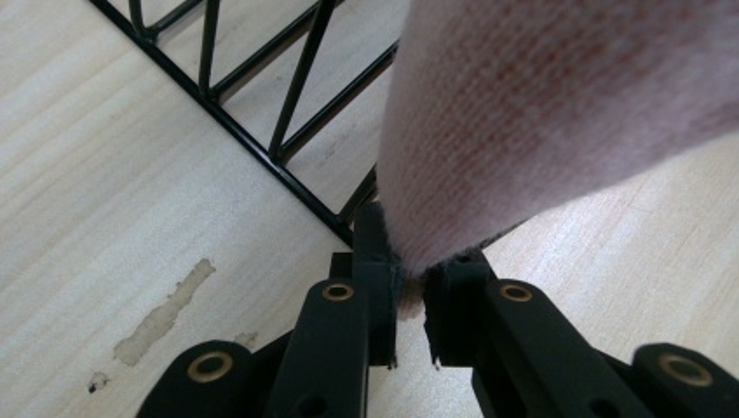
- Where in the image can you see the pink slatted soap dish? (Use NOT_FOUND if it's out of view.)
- NOT_FOUND
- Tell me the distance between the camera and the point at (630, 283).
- 141 millimeters
